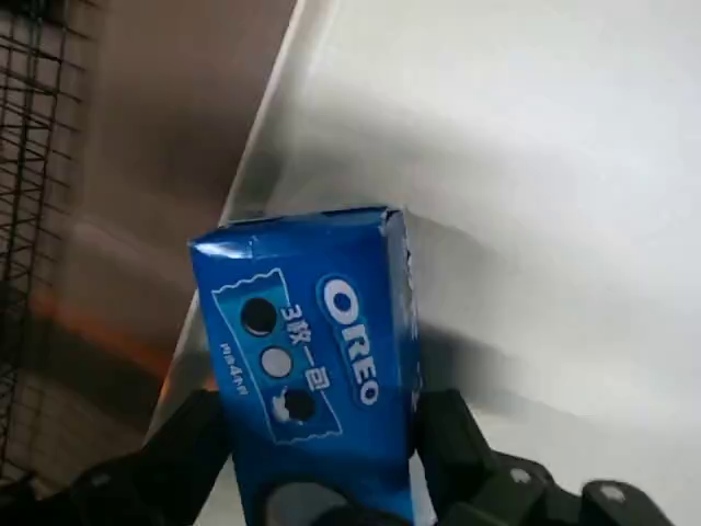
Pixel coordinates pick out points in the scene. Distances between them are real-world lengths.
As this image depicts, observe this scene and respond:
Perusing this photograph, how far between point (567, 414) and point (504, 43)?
0.145m

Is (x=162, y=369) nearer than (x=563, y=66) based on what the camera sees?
No

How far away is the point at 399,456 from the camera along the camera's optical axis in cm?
11.8

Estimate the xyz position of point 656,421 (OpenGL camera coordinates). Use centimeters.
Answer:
(12.0, -6.1, -16.7)

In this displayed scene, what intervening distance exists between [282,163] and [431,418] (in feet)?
0.358

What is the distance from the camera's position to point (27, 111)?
18.0 cm

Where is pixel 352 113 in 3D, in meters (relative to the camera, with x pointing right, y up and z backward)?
(-0.001, 0.058, -0.159)

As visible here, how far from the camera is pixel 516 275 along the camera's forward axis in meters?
0.163

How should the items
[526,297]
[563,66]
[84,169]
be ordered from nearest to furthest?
[563,66] < [526,297] < [84,169]

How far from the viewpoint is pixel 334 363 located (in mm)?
113

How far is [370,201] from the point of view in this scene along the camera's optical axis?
0.166 meters

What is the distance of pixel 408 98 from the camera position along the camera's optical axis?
15.4cm

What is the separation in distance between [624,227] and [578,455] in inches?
3.80

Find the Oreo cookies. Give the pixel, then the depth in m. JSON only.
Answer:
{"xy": [311, 351], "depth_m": 0.113}

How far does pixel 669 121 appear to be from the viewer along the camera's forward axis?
0.463ft

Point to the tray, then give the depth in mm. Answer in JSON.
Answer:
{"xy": [526, 166], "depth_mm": 153}

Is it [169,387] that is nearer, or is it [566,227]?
[566,227]

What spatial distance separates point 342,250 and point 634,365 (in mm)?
133

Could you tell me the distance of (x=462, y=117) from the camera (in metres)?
0.153
